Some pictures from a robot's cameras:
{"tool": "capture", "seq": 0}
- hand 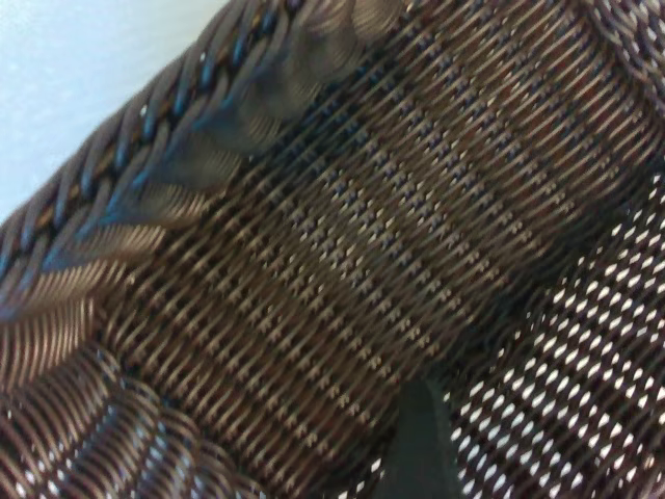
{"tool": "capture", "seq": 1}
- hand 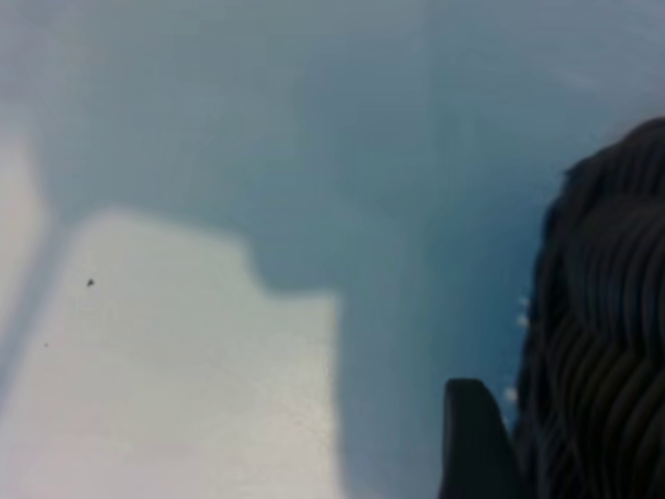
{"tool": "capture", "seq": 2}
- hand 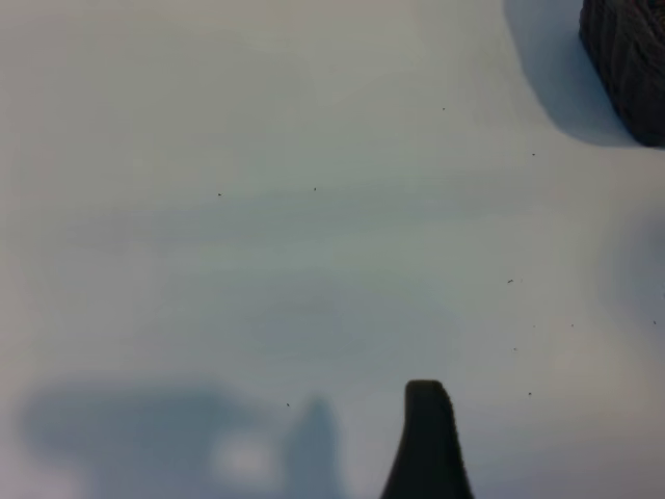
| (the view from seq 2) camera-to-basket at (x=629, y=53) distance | 14.6in. |
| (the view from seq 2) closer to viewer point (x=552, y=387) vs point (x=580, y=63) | Point (x=552, y=387). |
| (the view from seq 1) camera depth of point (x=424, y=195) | 5.9in. |
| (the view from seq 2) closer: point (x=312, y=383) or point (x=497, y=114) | Point (x=312, y=383). |
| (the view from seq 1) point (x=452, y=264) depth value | 6.1in. |
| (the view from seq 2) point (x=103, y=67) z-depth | 16.4in. |
